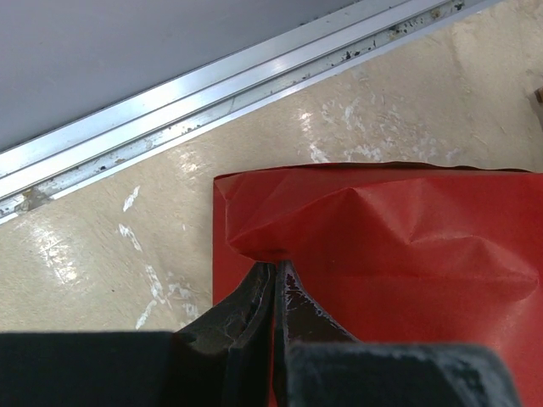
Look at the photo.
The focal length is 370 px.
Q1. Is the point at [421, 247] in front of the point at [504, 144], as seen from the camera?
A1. yep

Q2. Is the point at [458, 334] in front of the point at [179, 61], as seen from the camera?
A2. yep

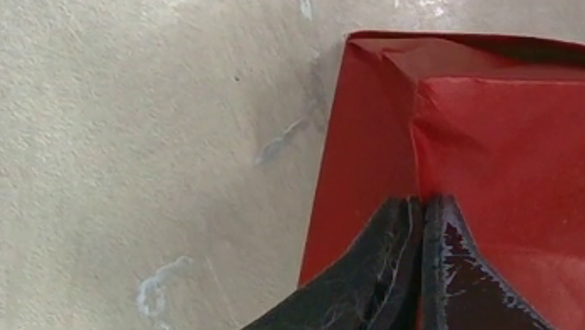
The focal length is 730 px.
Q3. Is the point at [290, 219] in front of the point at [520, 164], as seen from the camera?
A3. nope

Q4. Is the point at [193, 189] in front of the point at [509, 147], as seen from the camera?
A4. nope

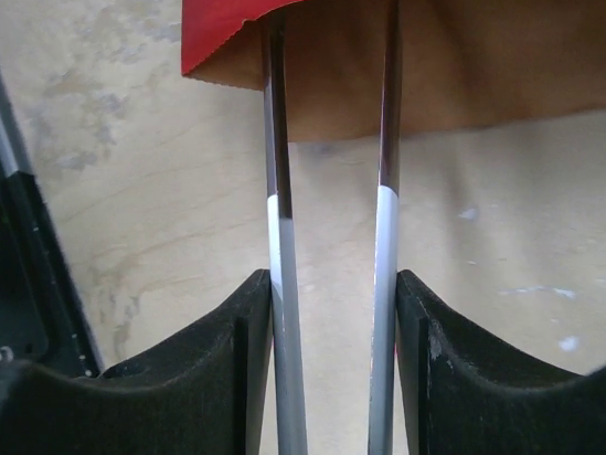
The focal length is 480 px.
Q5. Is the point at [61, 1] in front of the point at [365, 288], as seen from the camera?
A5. nope

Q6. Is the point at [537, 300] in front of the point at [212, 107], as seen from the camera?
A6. yep

